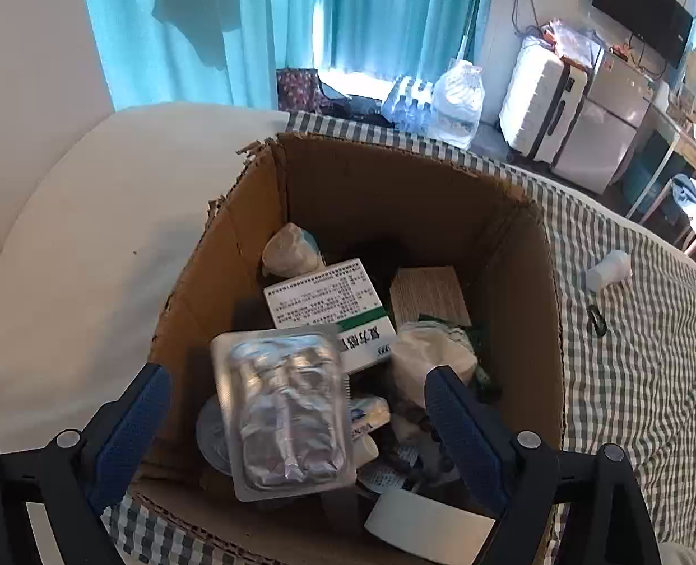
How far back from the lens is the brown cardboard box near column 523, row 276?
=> 0.241 meters.
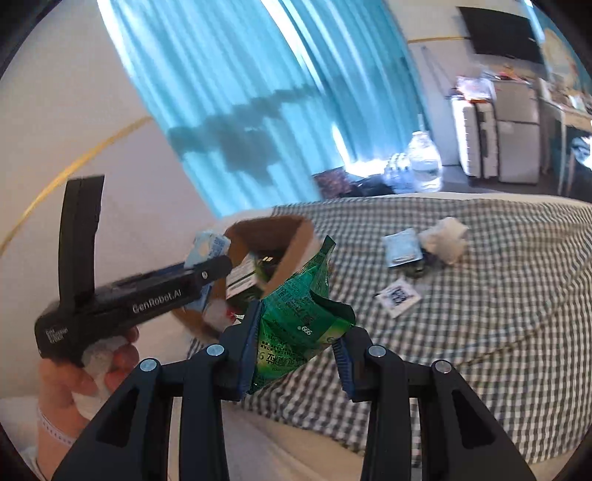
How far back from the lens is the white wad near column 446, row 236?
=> 0.338 meters.
